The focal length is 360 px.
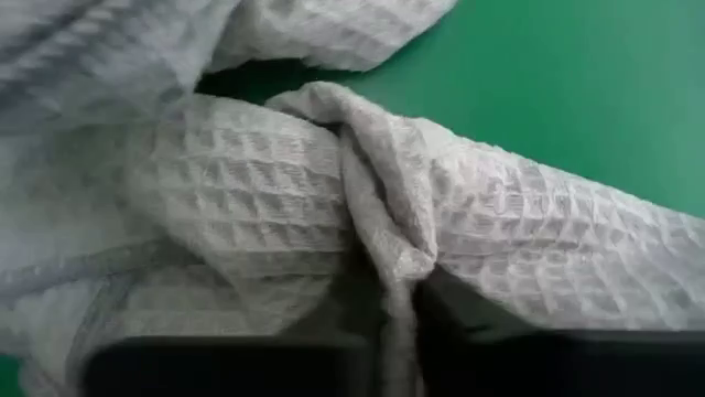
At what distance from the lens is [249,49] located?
4.18 inches

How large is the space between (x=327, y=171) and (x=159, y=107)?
0.143ft

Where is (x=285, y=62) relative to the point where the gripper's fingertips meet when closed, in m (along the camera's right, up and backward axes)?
(-0.036, 0.068, -0.019)

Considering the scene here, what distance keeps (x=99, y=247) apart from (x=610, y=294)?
0.14 meters

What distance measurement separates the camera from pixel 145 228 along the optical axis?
3.73 inches

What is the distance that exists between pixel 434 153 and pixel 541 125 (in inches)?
3.11

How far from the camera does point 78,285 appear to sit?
3.85 inches

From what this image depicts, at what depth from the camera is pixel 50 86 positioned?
0.230 ft

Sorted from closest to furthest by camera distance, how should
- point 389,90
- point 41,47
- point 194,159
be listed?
1. point 41,47
2. point 194,159
3. point 389,90

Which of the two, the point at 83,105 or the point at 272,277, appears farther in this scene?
the point at 272,277

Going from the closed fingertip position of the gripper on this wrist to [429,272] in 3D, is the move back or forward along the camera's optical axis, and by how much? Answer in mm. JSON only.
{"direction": "back", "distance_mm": 24}

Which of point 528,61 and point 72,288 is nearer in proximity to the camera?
point 72,288

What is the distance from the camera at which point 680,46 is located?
0.519 ft

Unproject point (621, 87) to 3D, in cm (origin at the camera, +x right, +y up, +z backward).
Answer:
(11.3, 4.8, -15.2)

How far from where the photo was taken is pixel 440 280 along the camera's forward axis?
0.08m

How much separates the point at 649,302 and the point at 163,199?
13.9 cm

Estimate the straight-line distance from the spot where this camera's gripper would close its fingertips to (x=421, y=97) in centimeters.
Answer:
6.5

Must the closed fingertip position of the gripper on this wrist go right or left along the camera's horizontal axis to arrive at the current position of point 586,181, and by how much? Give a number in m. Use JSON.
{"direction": "right", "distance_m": 0.061}

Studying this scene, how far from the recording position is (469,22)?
0.471 feet

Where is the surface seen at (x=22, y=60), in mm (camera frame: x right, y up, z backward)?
(-61, 25, -64)

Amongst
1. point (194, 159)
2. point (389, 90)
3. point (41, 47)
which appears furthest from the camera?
point (389, 90)

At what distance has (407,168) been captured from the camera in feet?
0.28

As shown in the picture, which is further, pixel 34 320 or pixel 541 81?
pixel 541 81

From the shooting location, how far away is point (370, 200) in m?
0.09

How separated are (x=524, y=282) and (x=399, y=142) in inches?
2.14

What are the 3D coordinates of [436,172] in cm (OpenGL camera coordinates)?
(2.0, 0.7, -8.9)

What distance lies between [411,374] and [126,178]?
3.41 inches
